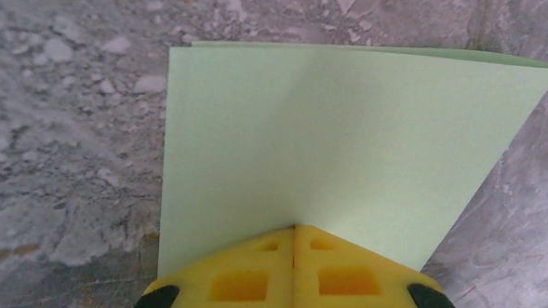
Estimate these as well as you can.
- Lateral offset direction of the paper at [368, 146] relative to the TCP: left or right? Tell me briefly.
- That's right.
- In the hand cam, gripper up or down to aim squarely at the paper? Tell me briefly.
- I'd say up.
